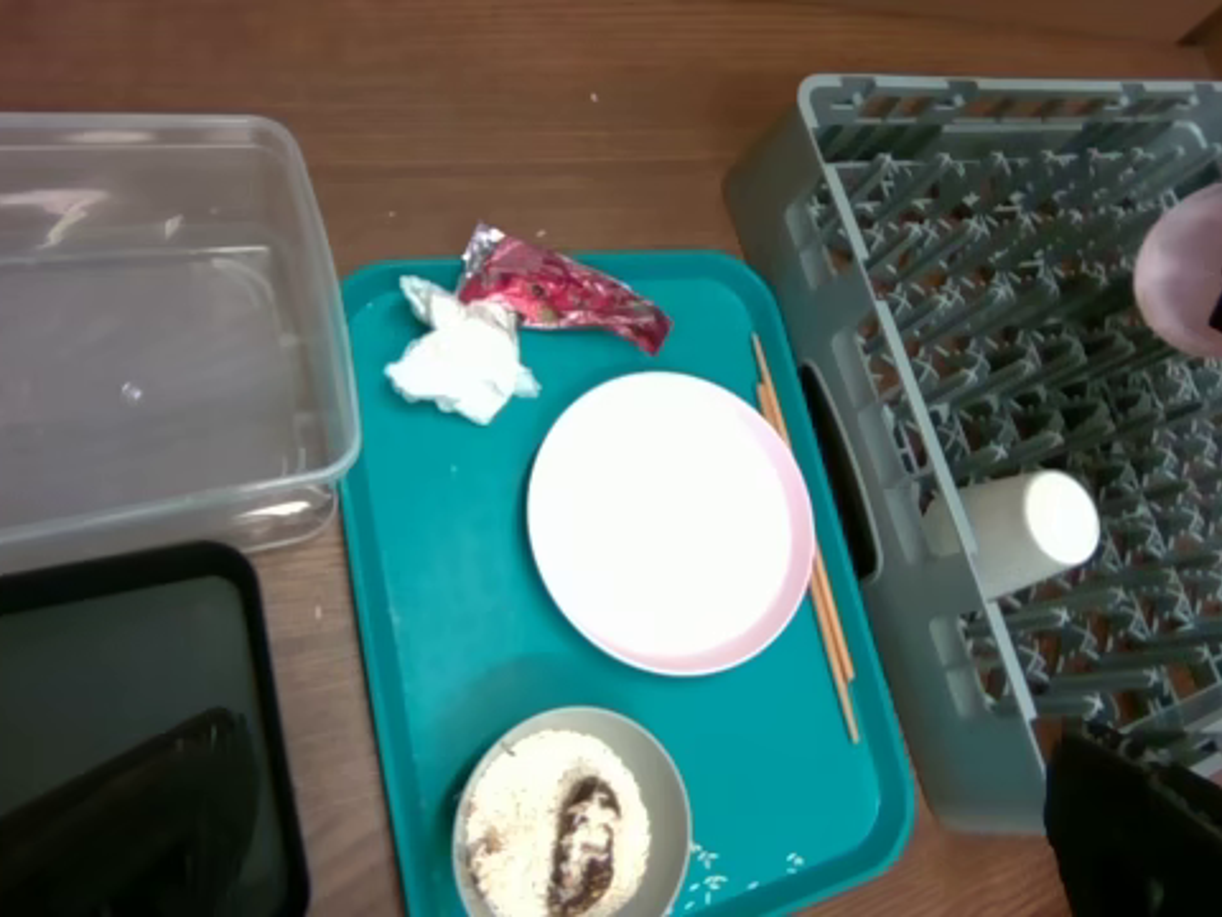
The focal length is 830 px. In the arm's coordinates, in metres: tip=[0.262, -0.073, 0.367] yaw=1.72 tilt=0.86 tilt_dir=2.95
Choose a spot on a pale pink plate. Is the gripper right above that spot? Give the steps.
Pale pink plate: pixel (668, 487)
Going straight down, the gripper lands at: (388, 748)
Error right in the picture ~ 0.152 m
Error up in the picture ~ 0.158 m
Picture right, in the arm's axes = (cos(yaw), sin(yaw)) = (cos(1.72), sin(1.72)) = (-0.149, 0.989)
Picture up, in the arm's axes = (-sin(yaw), cos(yaw)) = (-0.989, -0.149)
Move = error right * picture right + error up * picture up = 0.152 * (-0.149, 0.989) + 0.158 * (-0.989, -0.149) = (-0.179, 0.127) m
Target = tip + move = (0.262, -0.073) + (-0.179, 0.127) = (0.083, 0.054) m
Length of the move = sqrt((-0.179)**2 + 0.127**2) = 0.219 m
Lined up (within 0.02 m)? 0.219 >= 0.02, so no
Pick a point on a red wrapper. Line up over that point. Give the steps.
Red wrapper: pixel (561, 294)
Going straight down, the gripper lands at: (388, 748)
Error right in the picture ~ 0.072 m
Error up in the picture ~ 0.267 m
Picture right, in the arm's axes = (cos(yaw), sin(yaw)) = (cos(1.72), sin(1.72)) = (-0.149, 0.989)
Picture up, in the arm's axes = (-sin(yaw), cos(yaw)) = (-0.989, -0.149)
Move = error right * picture right + error up * picture up = 0.072 * (-0.149, 0.989) + 0.267 * (-0.989, -0.149) = (-0.275, 0.031) m
Target = tip + move = (0.262, -0.073) + (-0.275, 0.031) = (-0.013, -0.042) m
Length of the move = sqrt((-0.275)**2 + 0.031**2) = 0.277 m
Lined up before the move (within 0.02 m)? 0.277 >= 0.02, so no
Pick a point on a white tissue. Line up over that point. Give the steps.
White tissue: pixel (459, 370)
Going straight down, the gripper lands at: (388, 748)
Error right in the picture ~ 0.015 m
Error up in the picture ~ 0.204 m
Picture right, in the arm's axes = (cos(yaw), sin(yaw)) = (cos(1.72), sin(1.72)) = (-0.149, 0.989)
Picture up, in the arm's axes = (-sin(yaw), cos(yaw)) = (-0.989, -0.149)
Move = error right * picture right + error up * picture up = 0.015 * (-0.149, 0.989) + 0.204 * (-0.989, -0.149) = (-0.204, -0.016) m
Target = tip + move = (0.262, -0.073) + (-0.204, -0.016) = (0.058, -0.089) m
Length of the move = sqrt((-0.204)**2 + (-0.016)**2) = 0.205 m
Lined up before the move (within 0.02 m)? 0.205 >= 0.02, so no
